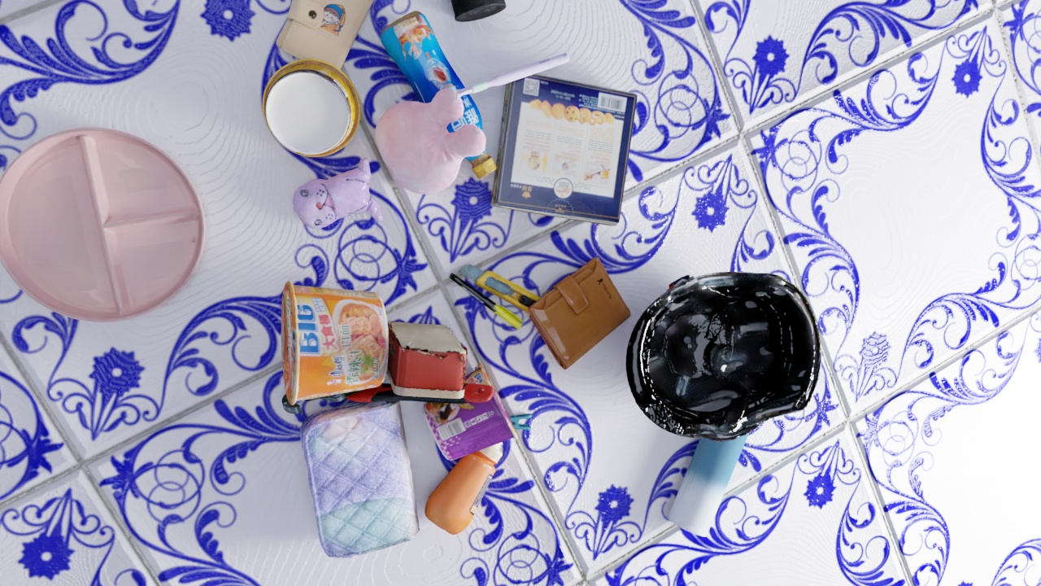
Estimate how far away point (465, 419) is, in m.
0.950
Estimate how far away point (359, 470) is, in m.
0.945
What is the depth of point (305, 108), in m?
0.831
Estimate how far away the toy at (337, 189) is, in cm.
95.2
